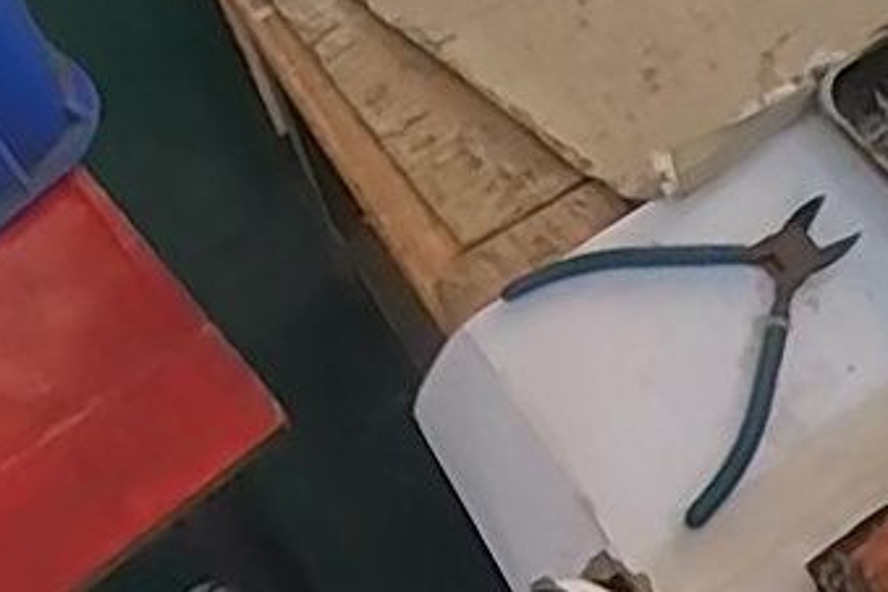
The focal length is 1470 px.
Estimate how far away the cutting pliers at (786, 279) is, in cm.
61.3
